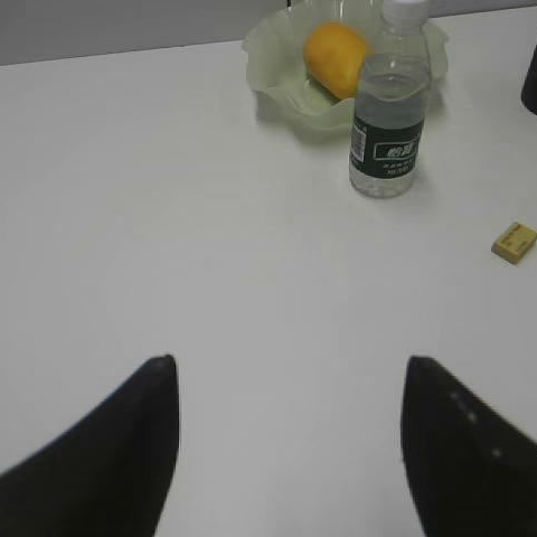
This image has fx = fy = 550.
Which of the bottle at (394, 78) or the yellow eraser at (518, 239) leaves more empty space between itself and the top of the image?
the yellow eraser
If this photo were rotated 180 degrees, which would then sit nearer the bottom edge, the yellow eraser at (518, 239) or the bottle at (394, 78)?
the bottle
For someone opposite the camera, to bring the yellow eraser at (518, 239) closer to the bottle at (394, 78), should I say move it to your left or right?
right
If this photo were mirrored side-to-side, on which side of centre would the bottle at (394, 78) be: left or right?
left
